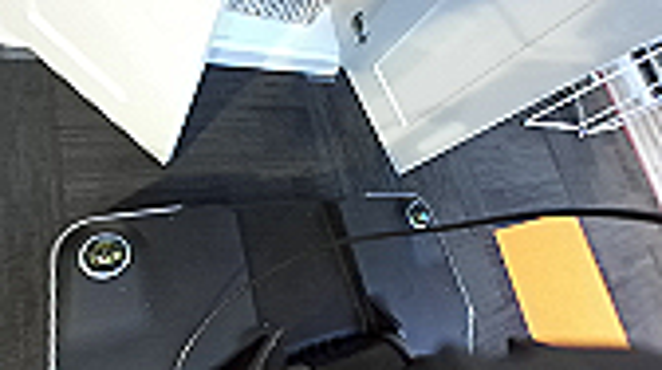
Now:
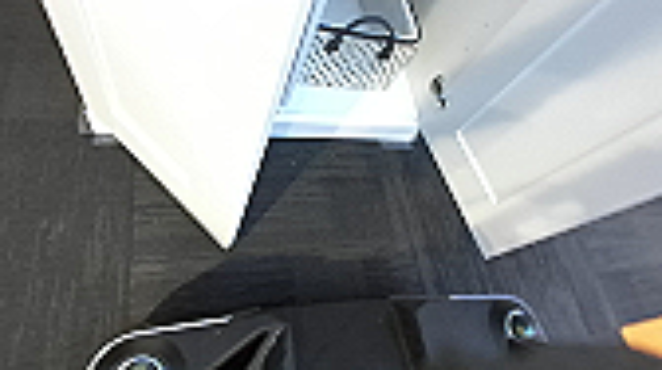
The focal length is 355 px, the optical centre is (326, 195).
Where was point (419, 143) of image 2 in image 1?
[341, 77]
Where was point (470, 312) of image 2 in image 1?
[381, 207]
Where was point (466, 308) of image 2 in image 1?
[379, 204]
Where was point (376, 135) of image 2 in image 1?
[302, 68]
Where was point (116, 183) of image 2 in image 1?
[35, 100]
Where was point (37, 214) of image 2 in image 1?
out of view
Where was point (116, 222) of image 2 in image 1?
[41, 140]
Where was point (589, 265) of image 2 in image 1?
[475, 186]
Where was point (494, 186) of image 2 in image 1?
[404, 113]
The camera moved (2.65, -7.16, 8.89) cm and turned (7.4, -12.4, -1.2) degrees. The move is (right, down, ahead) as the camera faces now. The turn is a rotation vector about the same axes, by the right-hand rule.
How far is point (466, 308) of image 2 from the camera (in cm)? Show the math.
Same point in image 1: (379, 204)
Lens distortion: small
With the camera's turn undone = (379, 204) rotated by (-7.4, 12.4, 1.2) degrees = (462, 254)
Parallax in y = 254 - 308 = -54 px
Pixels from centre = 254 - 195 = 59 px
Depth = (focal length * move down - pixels from centre * move ahead) / parallax = (355 * (-7.16) - 59 * 8.89) / (-54) = (-2541.8 - 524.51) / (-54) = -3066.31 / (-54) = 56.8 cm
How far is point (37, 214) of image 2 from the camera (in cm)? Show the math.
Same point in image 1: out of view, so can't triangulate
Depth by eye: about 63.5 cm
